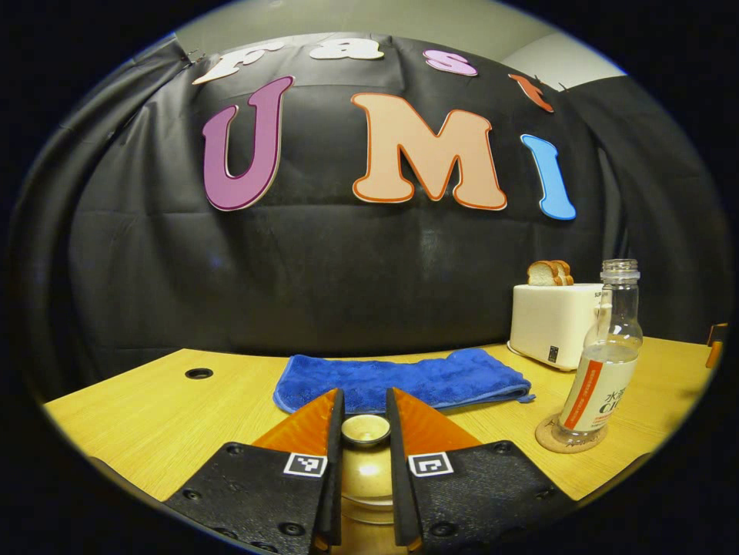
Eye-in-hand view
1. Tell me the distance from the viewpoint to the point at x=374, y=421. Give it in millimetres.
107 millimetres
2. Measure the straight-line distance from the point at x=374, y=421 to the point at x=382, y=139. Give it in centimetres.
50.8 centimetres
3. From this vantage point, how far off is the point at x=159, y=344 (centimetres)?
41.3 centimetres
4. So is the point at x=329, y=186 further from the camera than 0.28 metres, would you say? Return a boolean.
true
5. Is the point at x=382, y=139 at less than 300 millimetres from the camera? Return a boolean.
false
